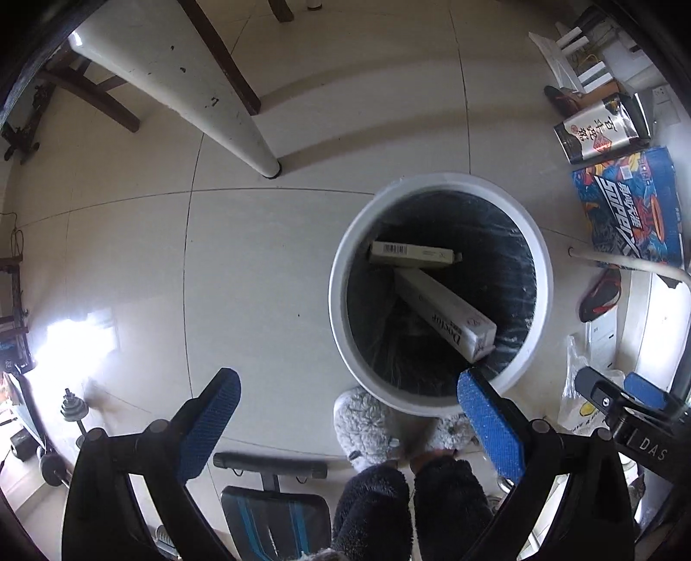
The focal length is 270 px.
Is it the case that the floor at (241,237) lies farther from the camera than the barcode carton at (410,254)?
yep
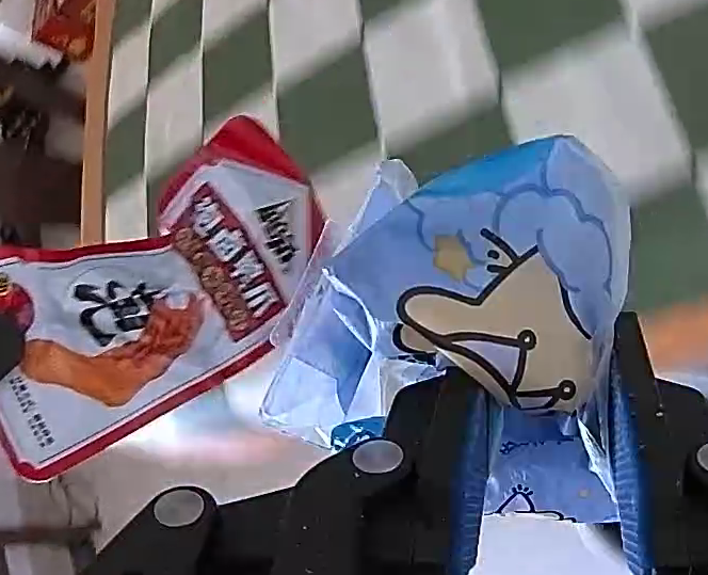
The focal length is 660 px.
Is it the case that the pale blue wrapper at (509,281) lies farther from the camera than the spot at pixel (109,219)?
nope
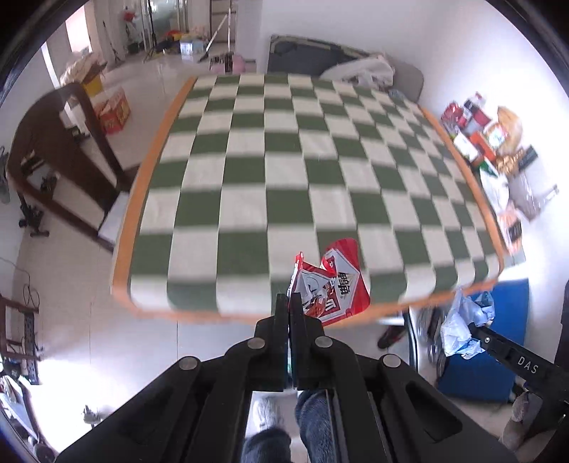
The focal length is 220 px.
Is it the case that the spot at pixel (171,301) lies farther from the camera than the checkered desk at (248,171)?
nope
